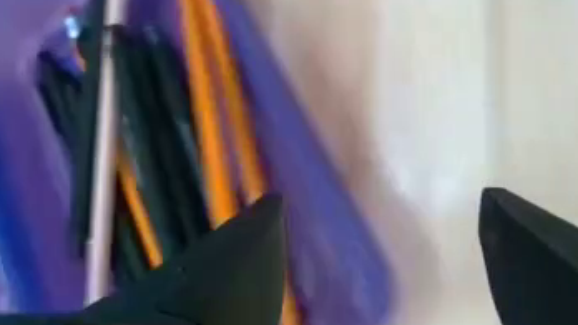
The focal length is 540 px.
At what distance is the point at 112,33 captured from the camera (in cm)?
23.7

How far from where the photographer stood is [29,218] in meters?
0.253

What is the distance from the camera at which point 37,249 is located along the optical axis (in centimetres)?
24.8

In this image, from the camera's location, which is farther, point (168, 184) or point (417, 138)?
point (168, 184)

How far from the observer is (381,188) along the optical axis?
7.80 inches

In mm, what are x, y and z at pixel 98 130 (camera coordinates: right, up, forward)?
(-81, 14, 238)

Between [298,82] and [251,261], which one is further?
[298,82]

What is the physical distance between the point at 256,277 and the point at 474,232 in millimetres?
121

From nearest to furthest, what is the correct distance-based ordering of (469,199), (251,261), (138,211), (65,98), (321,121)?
1. (251,261)
2. (469,199)
3. (321,121)
4. (138,211)
5. (65,98)

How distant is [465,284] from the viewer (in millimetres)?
183

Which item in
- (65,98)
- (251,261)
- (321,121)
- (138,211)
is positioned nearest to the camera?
(251,261)

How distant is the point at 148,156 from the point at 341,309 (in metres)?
0.098

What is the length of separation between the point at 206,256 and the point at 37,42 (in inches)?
9.60

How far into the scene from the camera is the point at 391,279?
0.631ft

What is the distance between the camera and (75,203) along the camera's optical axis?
0.803ft

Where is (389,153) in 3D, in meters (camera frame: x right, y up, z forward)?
(0.037, 0.003, 0.197)

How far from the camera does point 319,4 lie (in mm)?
213

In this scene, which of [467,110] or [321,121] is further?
[321,121]

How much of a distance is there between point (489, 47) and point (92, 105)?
166 millimetres

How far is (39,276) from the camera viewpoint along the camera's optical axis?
0.242m

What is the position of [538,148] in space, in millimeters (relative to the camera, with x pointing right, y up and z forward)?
(84, 5, 173)

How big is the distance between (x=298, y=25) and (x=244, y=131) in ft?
0.159
